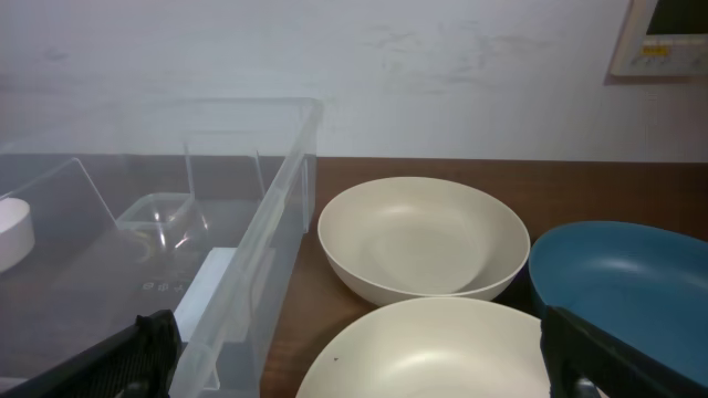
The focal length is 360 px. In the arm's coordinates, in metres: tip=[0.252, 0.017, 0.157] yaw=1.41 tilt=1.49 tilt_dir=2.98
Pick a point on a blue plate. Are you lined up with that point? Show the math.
Blue plate: pixel (621, 271)
Where the gripper would land if lowered vertically: below the picture
Gap right in the picture: about 0.257 m
Gap up in the picture: about 0.199 m
Picture right, in the arm's axes = (cos(yaw), sin(yaw)) = (cos(1.41), sin(1.41)) = (0.160, 0.987)
Picture up, in the arm's axes = (-sin(yaw), cos(yaw)) = (-0.987, 0.160)
Move = gap right * picture right + gap up * picture up = 0.257 * (0.160, 0.987) + 0.199 * (-0.987, 0.160) = (-0.155, 0.285) m
Goal = tip + move = (0.252, 0.017) + (-0.155, 0.285) = (0.097, 0.302) m
Length of the move = sqrt((-0.155)^2 + 0.285^2) = 0.324 m
Lined up (within 0.02 m)? 0.324 >= 0.02, so no
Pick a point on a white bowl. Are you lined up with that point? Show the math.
White bowl: pixel (424, 239)
Where the gripper would land if lowered vertically: below the picture
Gap right in the picture: about 0.080 m
Gap up in the picture: about 0.268 m
Picture right, in the arm's axes = (cos(yaw), sin(yaw)) = (cos(1.41), sin(1.41)) = (0.160, 0.987)
Picture up, in the arm's axes = (-sin(yaw), cos(yaw)) = (-0.987, 0.160)
Move = gap right * picture right + gap up * picture up = 0.080 * (0.160, 0.987) + 0.268 * (-0.987, 0.160) = (-0.252, 0.122) m
Goal = tip + move = (0.252, 0.017) + (-0.252, 0.122) = (0.000, 0.139) m
Length of the move = sqrt((-0.252)^2 + 0.122^2) = 0.280 m
Lined up (within 0.02 m)? 0.280 >= 0.02, so no
